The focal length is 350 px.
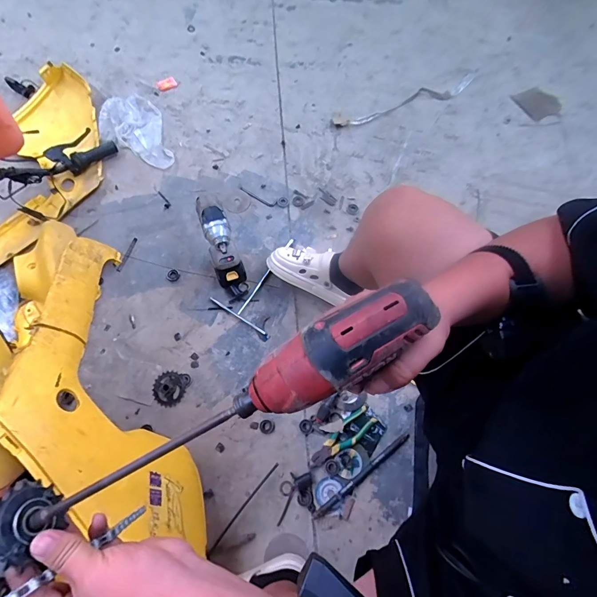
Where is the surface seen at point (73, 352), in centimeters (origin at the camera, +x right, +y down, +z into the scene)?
(-43.8, 10.4, 67.7)

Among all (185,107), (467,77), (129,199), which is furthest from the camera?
(467,77)

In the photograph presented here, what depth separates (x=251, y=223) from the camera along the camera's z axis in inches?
44.92

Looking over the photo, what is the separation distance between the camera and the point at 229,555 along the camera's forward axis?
782 mm

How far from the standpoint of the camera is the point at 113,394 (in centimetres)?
91.5

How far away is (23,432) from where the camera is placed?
21.04 inches

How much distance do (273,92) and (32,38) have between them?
1.013 metres

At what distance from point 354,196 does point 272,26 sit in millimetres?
972

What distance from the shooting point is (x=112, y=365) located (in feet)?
3.095

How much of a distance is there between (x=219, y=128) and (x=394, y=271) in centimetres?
109.9

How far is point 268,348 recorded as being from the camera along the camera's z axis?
981 mm

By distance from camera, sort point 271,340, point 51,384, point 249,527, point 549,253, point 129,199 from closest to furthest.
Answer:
point 549,253 → point 51,384 → point 249,527 → point 271,340 → point 129,199

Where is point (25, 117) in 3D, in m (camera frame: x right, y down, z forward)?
(-1.018, -0.678, 1.297)

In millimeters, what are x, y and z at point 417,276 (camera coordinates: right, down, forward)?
(162, -30, 472)

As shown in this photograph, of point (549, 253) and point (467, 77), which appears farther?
point (467, 77)

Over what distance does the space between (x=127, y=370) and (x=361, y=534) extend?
72.0cm

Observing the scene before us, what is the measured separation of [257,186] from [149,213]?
1.211 feet

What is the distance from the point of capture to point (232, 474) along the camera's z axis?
0.848m

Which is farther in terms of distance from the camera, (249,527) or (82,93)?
(82,93)

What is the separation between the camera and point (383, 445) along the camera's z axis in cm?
88.1

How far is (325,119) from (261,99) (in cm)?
26.8

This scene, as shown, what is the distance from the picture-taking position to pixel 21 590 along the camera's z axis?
0.880 feet

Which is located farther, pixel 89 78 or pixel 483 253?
pixel 89 78
